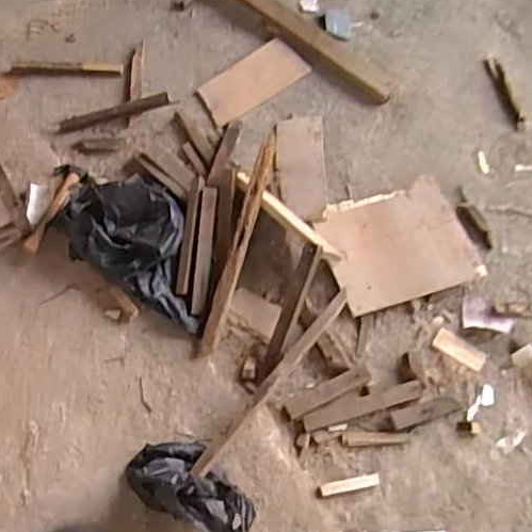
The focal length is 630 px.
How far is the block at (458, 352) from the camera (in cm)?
122.9
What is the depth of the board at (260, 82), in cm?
158.2
